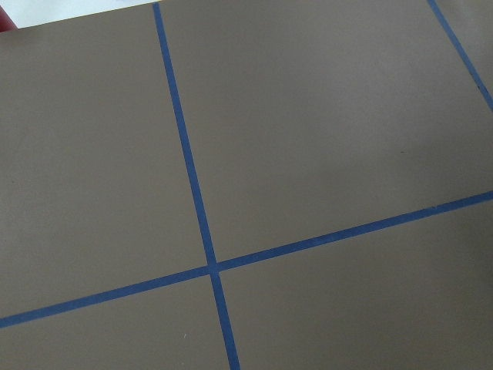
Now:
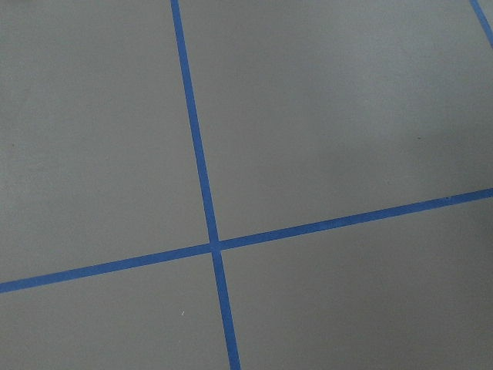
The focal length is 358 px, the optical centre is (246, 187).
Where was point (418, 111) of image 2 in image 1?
[399, 126]
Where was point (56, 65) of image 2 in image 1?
[52, 103]
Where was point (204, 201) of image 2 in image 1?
[200, 225]
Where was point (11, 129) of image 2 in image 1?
[11, 167]
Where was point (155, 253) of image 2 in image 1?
[155, 279]
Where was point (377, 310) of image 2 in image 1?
[375, 321]
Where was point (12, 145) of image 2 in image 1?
[12, 182]
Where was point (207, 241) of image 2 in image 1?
[205, 264]
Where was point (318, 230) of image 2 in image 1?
[312, 246]
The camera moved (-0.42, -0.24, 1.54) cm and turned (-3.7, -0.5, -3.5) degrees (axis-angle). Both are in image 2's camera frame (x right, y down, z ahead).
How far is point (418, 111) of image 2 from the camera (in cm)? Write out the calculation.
In image 1: (399, 126)
Lens distortion: small
With the camera's turn undone = (399, 126) rotated by (3.7, 0.5, 3.5) degrees = (409, 111)
Parallax in x = 409 - 418 = -9 px, too small to triangulate
Estimated depth ~ 43.3 cm
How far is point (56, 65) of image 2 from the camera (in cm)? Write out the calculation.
In image 1: (52, 103)
Lens distortion: small
With the camera's turn undone = (52, 103) rotated by (3.7, 0.5, 3.5) degrees = (59, 67)
Parallax in x = 59 - 56 = 3 px, too small to triangulate
Estimated depth ~ 44.6 cm
